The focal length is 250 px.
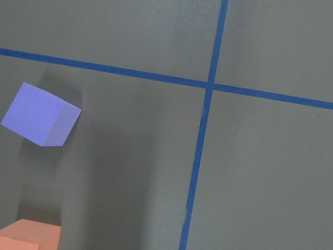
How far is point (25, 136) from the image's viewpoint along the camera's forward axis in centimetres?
31.8

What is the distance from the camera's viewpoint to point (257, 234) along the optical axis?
36.5 cm

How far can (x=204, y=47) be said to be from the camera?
1.253ft

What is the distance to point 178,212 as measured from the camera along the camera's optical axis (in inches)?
14.53

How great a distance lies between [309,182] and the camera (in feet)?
1.206

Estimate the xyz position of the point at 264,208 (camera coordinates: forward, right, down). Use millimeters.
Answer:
(367, 142, 122)

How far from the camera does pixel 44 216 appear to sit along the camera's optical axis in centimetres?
37.3

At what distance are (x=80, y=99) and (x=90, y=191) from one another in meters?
0.137

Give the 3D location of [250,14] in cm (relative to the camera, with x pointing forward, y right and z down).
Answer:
(38.3, 12.8, -16.8)

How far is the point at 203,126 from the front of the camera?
1.232 ft

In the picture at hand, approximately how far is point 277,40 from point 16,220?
0.472 metres

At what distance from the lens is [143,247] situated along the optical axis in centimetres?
36.7

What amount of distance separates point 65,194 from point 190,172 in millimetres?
187

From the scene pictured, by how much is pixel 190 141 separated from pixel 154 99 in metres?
0.082
